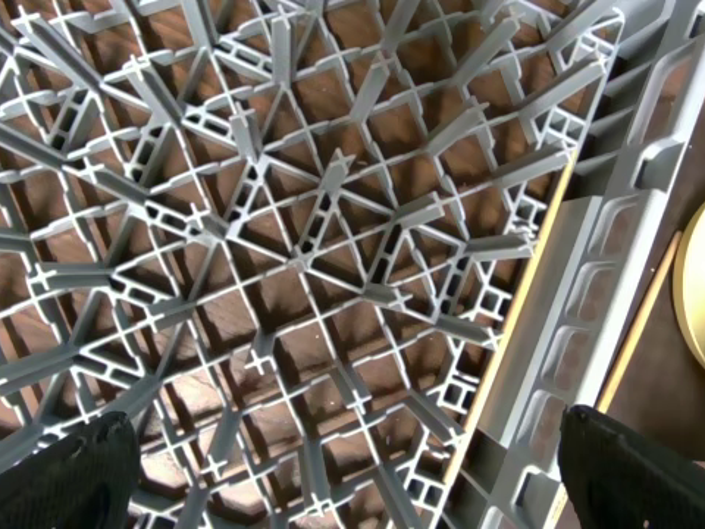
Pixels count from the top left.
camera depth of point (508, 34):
256 millimeters
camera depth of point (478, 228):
333 millimeters
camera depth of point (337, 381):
310 millimeters
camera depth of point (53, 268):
228 millimeters
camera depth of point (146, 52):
298 millimeters
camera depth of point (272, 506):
307 millimeters
